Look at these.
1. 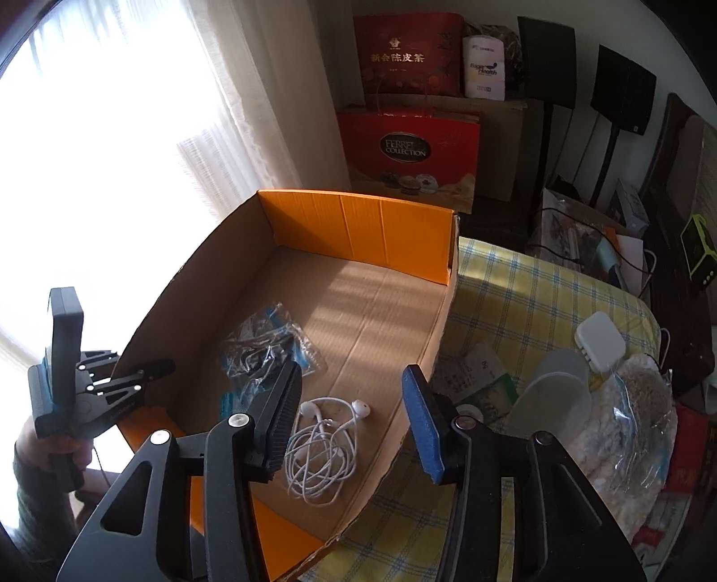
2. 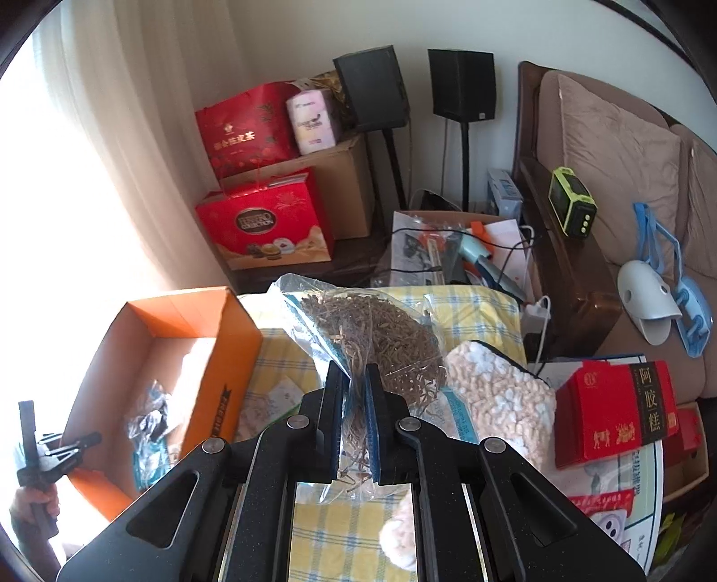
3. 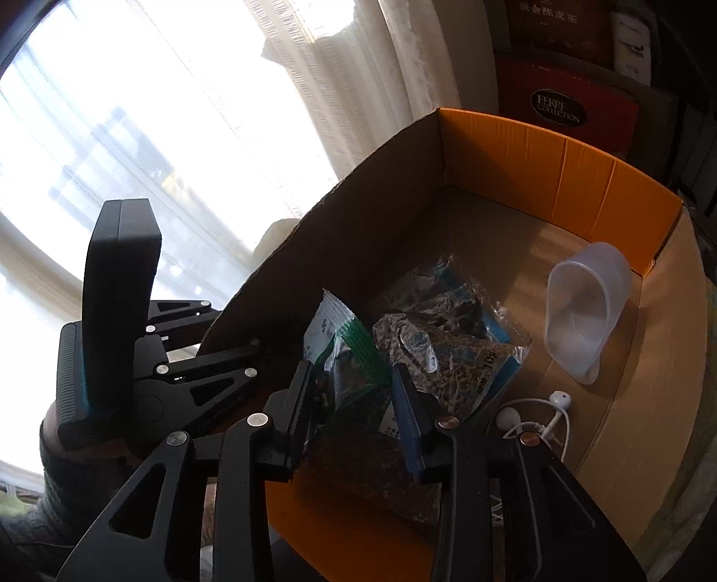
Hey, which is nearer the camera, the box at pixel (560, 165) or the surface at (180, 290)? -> The box at pixel (560, 165).
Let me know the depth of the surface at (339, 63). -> Roughly 253 mm.
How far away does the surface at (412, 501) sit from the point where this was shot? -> Roughly 140 mm.
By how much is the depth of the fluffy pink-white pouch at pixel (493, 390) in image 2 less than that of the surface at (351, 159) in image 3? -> 175 mm.
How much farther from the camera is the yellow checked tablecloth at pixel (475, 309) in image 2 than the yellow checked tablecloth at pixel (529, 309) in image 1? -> 69 mm.
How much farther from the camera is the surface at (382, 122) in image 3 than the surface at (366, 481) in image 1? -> 161 mm.
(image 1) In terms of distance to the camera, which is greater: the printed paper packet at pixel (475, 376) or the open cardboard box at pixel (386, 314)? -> The open cardboard box.
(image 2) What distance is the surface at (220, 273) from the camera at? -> Roughly 668 mm.
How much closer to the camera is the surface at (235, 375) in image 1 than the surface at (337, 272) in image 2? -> 440 mm.
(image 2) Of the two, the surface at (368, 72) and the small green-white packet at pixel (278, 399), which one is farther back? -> The surface at (368, 72).
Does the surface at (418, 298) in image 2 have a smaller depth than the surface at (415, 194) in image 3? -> No.
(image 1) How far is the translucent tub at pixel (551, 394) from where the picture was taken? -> Roughly 163 mm.
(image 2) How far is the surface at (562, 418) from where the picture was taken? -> Roughly 250 mm.
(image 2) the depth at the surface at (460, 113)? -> Roughly 602 mm.
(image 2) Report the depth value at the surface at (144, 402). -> Roughly 308 mm.
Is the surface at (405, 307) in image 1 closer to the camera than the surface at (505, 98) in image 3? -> Yes.
